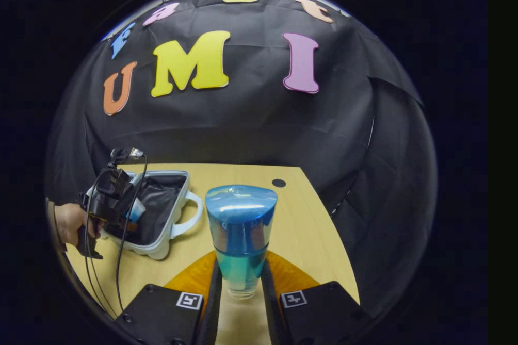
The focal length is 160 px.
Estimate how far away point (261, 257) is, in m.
0.10
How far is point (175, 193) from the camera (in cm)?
49.6
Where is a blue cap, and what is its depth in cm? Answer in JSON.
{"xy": [241, 204], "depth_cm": 8.4}
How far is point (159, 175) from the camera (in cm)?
51.0
